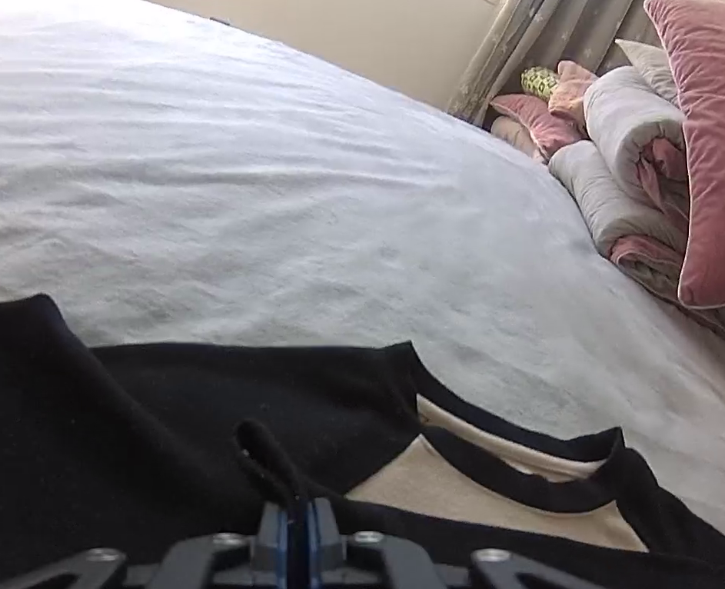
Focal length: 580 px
Depth-wise, pixel (626, 14) exceeds pixel (585, 238) by 108.8 cm.
Measured from the camera, the closer of pixel (583, 557) and pixel (38, 363) is pixel (38, 363).
The segment joining pixel (626, 14) and pixel (583, 557) has a length of 235.2 cm.
Between pixel (31, 128) and pixel (657, 64), the more distant from the lens is pixel (657, 64).
The z-distance from the camera to pixel (622, 382) is 43.9 cm.
The segment joining pixel (622, 382) and pixel (31, 128) has a length of 49.8 cm.
Measured in 3D, the distance from pixel (38, 363) to pixel (657, 64) is 115.9 cm.
